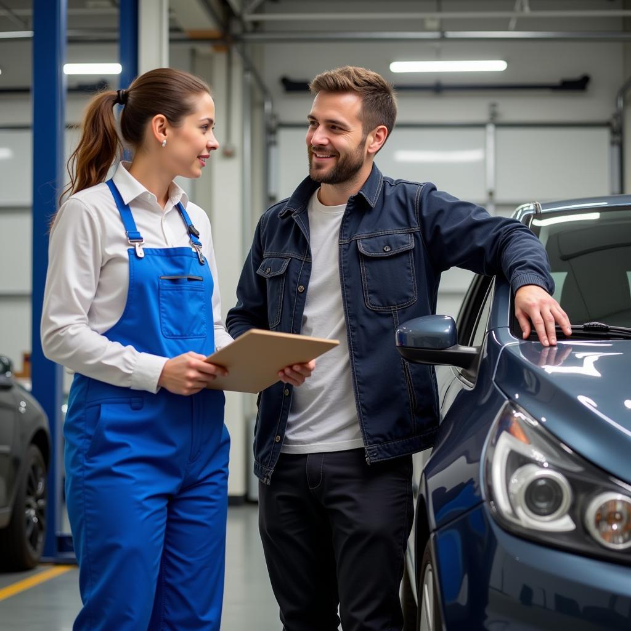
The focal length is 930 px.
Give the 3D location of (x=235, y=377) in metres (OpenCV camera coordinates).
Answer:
(-0.17, 0.13, 2.02)

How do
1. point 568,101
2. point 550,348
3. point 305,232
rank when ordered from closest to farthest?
point 550,348 → point 305,232 → point 568,101

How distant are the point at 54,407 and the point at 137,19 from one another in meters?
2.50

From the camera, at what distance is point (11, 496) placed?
4859mm

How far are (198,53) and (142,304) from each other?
7377mm

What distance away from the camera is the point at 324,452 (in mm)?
2197

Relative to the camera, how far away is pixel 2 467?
477 cm

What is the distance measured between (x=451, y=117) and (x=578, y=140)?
1.47m

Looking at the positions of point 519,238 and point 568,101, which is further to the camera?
point 568,101

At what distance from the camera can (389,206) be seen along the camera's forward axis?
2316mm

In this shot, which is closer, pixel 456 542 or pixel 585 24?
pixel 456 542

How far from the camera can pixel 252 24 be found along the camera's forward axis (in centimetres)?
1039

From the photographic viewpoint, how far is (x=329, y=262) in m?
2.30

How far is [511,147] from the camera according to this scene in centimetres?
1070

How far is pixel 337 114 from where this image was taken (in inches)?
89.8

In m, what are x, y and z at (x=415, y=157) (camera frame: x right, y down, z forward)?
(1.15, -1.81, 10.64)

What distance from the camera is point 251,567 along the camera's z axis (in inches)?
205

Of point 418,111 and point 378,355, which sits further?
point 418,111

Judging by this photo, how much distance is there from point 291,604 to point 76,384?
0.78 metres

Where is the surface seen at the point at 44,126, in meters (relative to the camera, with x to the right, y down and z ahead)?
(-1.55, -1.08, 5.33)

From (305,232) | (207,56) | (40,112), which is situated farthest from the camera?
(207,56)

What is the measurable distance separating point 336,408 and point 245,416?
6.53 m

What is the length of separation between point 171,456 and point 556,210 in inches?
51.1
